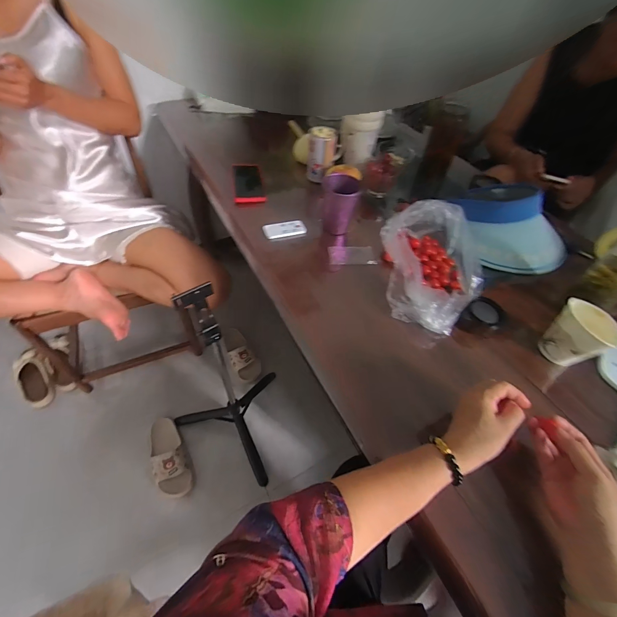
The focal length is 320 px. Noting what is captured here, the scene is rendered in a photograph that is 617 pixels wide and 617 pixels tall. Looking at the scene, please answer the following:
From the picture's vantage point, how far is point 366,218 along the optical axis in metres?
0.85

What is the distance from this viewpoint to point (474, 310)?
0.55m

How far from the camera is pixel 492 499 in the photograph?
15.78 inches

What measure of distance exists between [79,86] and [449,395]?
108.6 centimetres

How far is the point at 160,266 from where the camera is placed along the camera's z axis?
33.25 inches

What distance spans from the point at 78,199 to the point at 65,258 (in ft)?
0.53

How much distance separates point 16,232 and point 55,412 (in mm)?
663

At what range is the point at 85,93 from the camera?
805 mm

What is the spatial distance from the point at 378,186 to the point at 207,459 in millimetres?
993

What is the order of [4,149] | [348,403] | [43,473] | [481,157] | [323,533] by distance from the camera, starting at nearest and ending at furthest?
[323,533] → [348,403] → [4,149] → [43,473] → [481,157]

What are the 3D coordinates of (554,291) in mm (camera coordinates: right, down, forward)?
(601, -43, 769)

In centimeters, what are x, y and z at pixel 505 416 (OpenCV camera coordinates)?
(23.5, 12.9, 37.6)

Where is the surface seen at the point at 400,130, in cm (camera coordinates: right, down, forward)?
(28.6, -55.7, 98.5)

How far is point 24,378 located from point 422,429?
135.4 cm

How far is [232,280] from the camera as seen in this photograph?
146.5cm

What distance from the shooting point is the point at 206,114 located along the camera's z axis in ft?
3.77

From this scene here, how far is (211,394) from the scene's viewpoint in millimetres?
1177

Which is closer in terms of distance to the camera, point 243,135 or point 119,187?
point 119,187

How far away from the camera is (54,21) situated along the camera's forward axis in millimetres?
704

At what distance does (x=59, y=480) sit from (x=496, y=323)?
1410 millimetres

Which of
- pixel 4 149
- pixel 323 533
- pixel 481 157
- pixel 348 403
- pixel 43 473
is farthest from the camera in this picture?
pixel 481 157

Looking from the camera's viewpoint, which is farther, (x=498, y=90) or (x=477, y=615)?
(x=498, y=90)
